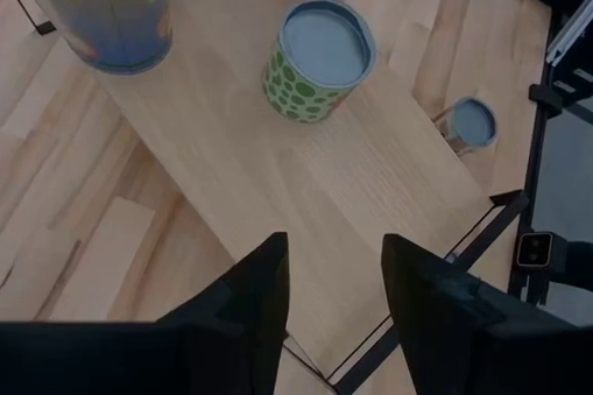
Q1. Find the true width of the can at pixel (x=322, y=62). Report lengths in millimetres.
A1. 57

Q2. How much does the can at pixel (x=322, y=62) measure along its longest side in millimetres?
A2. 83

